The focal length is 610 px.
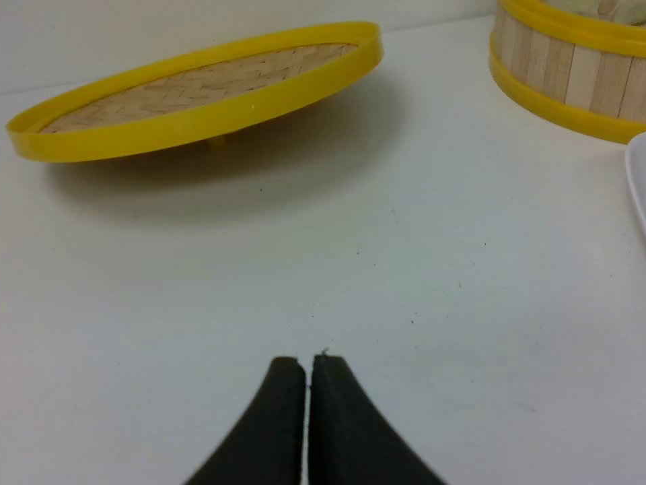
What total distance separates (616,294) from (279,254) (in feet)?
0.57

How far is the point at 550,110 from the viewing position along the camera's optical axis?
41.9cm

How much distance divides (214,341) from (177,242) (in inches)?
3.44

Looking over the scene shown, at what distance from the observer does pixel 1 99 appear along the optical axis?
545mm

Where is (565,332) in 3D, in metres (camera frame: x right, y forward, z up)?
(0.112, 0.288, -0.042)

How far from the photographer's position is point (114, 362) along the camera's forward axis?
29.7 centimetres

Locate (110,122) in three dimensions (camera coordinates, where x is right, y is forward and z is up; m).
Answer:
(-0.153, 0.433, 0.086)

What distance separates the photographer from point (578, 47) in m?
0.38

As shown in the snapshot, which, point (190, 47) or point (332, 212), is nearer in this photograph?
point (332, 212)

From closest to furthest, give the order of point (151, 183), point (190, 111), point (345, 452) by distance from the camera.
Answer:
point (345, 452) < point (190, 111) < point (151, 183)

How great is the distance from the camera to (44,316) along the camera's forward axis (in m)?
0.33

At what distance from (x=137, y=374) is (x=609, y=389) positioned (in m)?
0.21

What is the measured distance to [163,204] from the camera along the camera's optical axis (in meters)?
0.40

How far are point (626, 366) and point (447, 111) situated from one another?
0.778 feet

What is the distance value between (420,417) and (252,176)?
211 millimetres

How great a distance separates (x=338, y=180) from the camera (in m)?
0.40

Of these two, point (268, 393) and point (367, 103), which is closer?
point (268, 393)

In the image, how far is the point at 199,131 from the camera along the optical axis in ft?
1.01

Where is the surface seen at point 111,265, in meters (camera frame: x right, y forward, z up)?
(-0.125, 0.353, -0.014)

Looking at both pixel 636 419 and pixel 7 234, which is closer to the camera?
pixel 636 419

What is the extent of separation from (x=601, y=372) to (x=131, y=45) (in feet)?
1.51

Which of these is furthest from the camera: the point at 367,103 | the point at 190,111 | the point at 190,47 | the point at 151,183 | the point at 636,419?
the point at 190,47

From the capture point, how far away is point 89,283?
1.125 feet
